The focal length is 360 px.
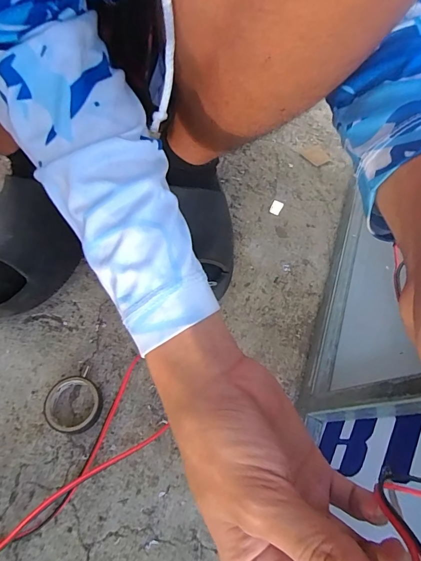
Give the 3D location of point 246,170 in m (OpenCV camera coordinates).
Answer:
(0.056, -0.170, 0.557)

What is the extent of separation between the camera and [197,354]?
19.0 cm

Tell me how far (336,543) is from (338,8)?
0.200 meters

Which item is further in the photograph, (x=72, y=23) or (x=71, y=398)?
(x=71, y=398)

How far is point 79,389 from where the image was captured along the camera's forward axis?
36.7 centimetres

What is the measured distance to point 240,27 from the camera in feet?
0.576

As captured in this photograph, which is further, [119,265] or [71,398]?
[71,398]

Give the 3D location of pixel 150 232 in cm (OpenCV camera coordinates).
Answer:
(-3.4, -2.8, 20.7)

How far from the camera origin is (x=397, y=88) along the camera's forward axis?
197mm

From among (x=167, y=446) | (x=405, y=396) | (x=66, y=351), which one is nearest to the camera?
(x=405, y=396)

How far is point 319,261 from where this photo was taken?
473 millimetres

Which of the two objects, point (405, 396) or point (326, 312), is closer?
point (405, 396)

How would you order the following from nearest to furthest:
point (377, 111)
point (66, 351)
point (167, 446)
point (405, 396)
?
1. point (377, 111)
2. point (405, 396)
3. point (167, 446)
4. point (66, 351)

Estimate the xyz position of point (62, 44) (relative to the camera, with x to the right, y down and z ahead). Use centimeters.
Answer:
(-8.5, -13.6, 20.7)

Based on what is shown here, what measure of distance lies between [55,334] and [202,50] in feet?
1.028

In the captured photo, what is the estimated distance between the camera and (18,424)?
348 millimetres

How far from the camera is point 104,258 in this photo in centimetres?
21.0

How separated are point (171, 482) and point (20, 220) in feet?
1.026

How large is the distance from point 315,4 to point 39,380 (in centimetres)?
37.8

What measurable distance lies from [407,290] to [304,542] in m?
0.105

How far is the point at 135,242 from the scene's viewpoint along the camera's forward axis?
204mm

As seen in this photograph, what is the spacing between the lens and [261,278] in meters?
0.452

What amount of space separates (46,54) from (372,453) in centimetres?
34.7
